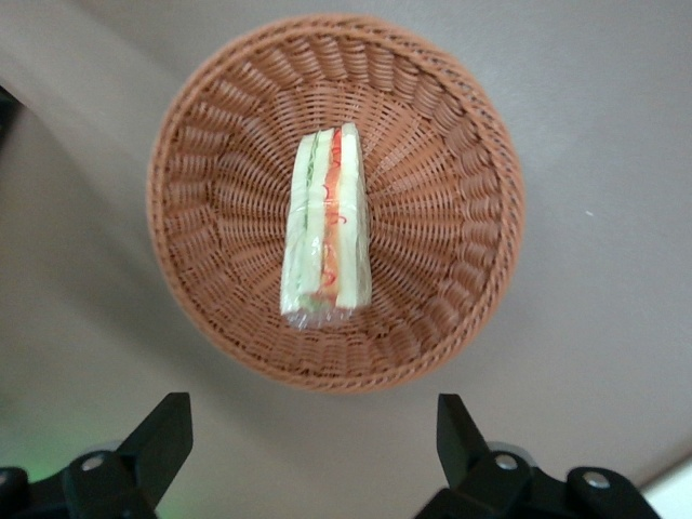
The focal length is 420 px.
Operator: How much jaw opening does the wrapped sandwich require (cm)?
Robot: Around 5.6 cm
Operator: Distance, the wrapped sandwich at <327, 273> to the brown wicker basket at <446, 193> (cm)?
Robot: Around 13.9 cm
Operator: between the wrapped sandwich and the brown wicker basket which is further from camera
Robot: The brown wicker basket
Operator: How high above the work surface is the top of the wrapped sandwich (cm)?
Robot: Around 12.5 cm
